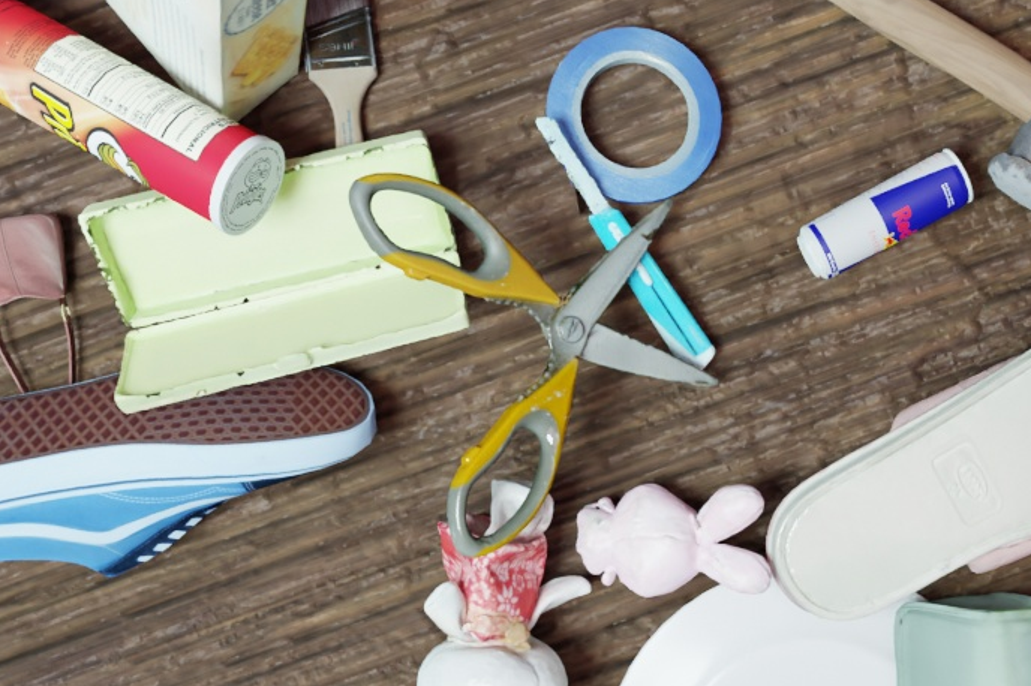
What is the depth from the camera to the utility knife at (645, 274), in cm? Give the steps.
Edges: (536, 121), (707, 366)
Physical size across the view ≈ 16.2 cm
Apparent size = √((707 - 536)² + (366 - 121)²) = 299 px
Focal length ≈ 1380 px
Depth = focal length × physical size / apparent size = 1380 × 16.2 / 299 = 74.8 cm
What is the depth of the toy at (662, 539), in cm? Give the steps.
Edges: (576, 520), (762, 513)
Physical size across the view ≈ 10.4 cm
Apparent size = √((762 - 576)² + (520 - 513)²) = 186 px
Depth = focal length × physical size / apparent size = 1380 × 10.4 / 186 = 77.2 cm
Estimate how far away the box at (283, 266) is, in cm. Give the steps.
Edges: (116, 308), (453, 231)
Physical size across the view ≈ 18.3 cm
Apparent size = √((453 - 116)² + (308 - 231)²) = 346 px
Depth = focal length × physical size / apparent size = 1380 × 18.3 / 346 = 73.0 cm
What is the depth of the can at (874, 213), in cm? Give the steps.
Edges: (804, 260), (965, 170)
Physical size across the view ≈ 10.1 cm
Apparent size = √((965 - 804)² + (260 - 170)²) = 184 px
Depth = focal length × physical size / apparent size = 1380 × 10.1 / 184 = 75.8 cm
